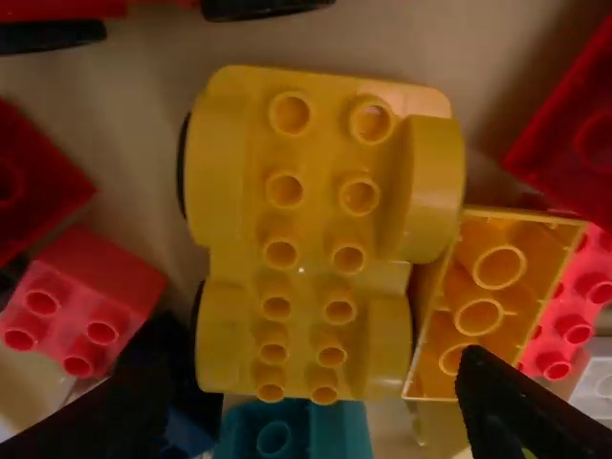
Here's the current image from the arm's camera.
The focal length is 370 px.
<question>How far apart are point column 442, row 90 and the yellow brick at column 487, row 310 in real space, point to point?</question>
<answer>About 5.9 cm, straight-line.</answer>
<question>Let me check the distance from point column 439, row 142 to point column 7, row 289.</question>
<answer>Best guess: 11.9 cm.</answer>
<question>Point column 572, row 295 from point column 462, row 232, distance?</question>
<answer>My estimate is 4.7 cm.</answer>
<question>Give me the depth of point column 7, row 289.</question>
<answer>About 10.3 cm from the camera.</answer>
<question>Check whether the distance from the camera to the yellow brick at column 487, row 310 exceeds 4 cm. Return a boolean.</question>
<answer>True</answer>
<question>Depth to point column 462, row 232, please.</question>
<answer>I'd say 9.6 cm.</answer>
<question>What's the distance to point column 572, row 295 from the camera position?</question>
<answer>Depth: 11.2 cm.</answer>
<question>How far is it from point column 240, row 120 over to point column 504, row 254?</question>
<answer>They're about 7.1 cm apart.</answer>
